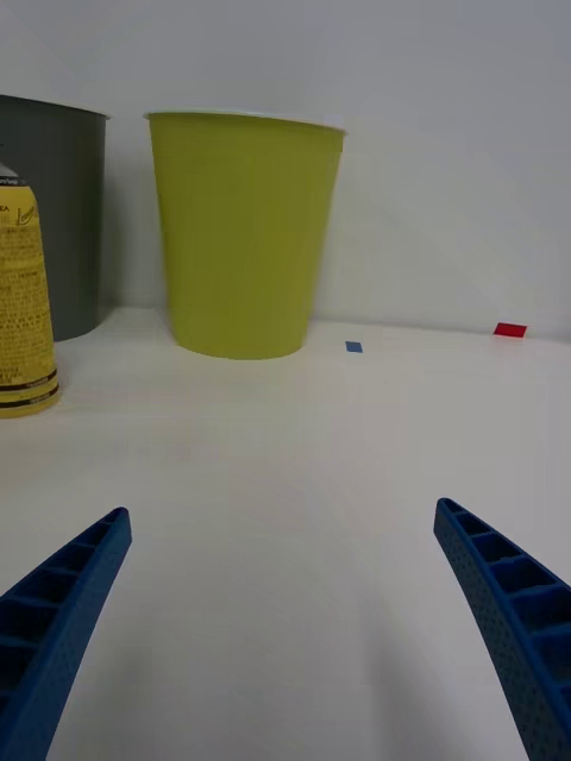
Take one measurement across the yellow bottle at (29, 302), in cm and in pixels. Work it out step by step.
True size ≈ 16.4 cm
Edge pixels: (29, 187), (29, 414)
Size in pixels = 414 - 187 = 227 px
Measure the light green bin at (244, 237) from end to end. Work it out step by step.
True size ≈ 23.0 cm
Edge pixels: (231, 358), (245, 114)
Size in pixels = √((245 - 231)² + (358 - 114)²) = 244 px
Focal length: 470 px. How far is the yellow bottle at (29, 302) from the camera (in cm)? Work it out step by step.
Distance from the camera = focal length × true size / size in pixels = 470 × 16.4 / 227 = 34.0 cm
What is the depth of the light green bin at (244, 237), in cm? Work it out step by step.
Distance from the camera = focal length × true size / size in pixels = 470 × 23.0 / 244 = 44.3 cm
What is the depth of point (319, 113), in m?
0.56
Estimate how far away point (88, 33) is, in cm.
52.4
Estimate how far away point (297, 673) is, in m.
0.19
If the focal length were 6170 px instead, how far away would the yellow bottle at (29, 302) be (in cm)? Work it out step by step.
Distance from the camera = focal length × true size / size in pixels = 6170 × 16.4 / 227 = 445.8 cm
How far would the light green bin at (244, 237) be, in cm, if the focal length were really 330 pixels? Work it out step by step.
Distance from the camera = focal length × true size / size in pixels = 330 × 23.0 / 244 = 31.1 cm
